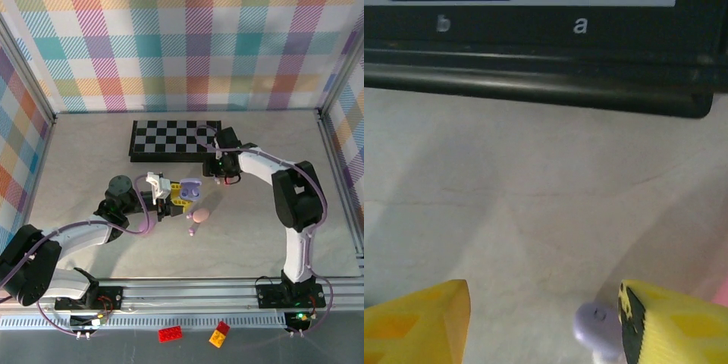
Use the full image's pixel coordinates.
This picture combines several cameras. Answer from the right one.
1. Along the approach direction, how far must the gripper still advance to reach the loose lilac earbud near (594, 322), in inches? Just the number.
0.2
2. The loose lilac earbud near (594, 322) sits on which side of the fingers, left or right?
right
